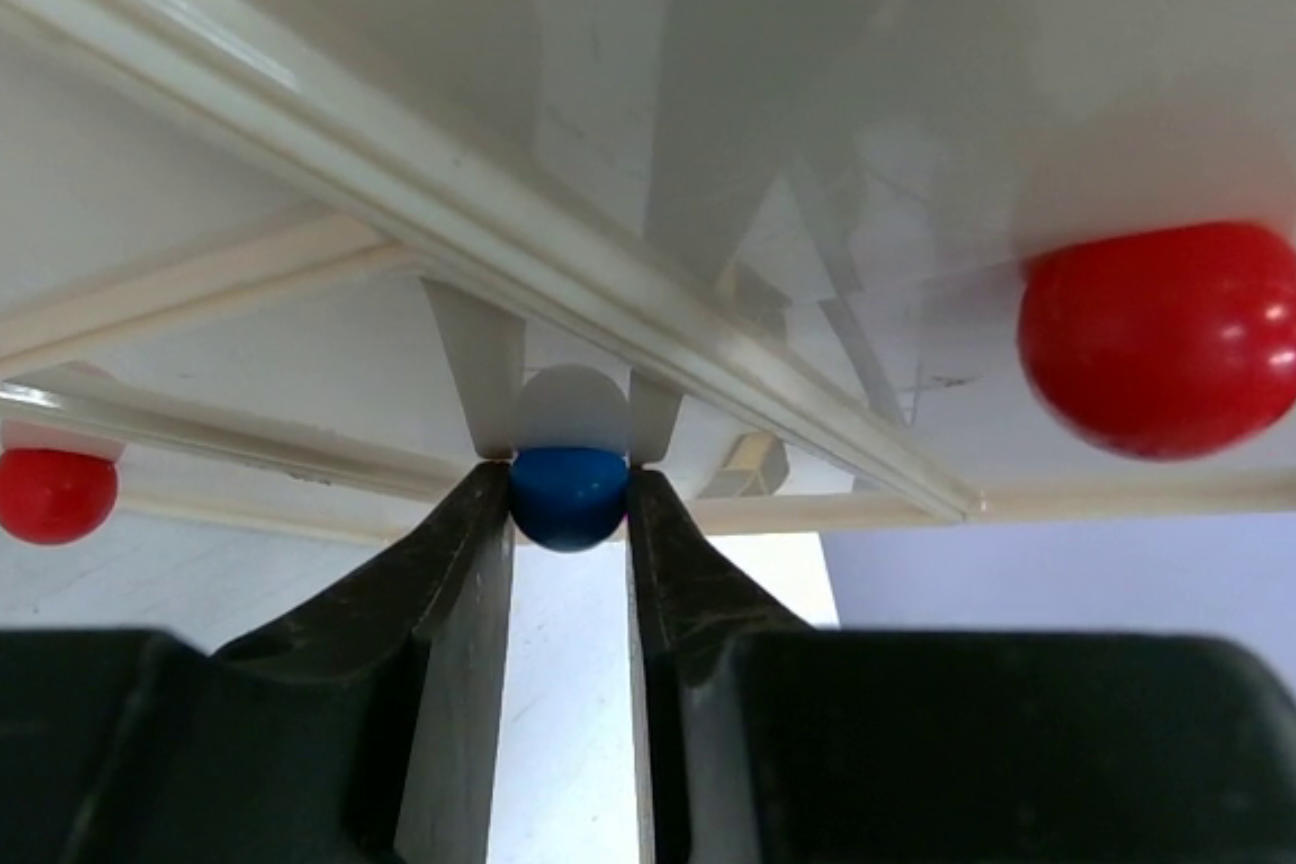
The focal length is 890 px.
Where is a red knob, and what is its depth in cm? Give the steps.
Location: (1171, 336)
Edge pixels: (1156, 229), (1188, 457)
Size in pixels = √((1188 − 1156)² + (457 − 229)²) = 230 px
Actual size ≈ 1.7 cm
Depth = focal length × actual size ÷ size in pixels = 890 × 1.7 ÷ 230 = 6.6 cm
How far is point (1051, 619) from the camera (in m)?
0.574
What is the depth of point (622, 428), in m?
0.121
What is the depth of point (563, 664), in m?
0.324
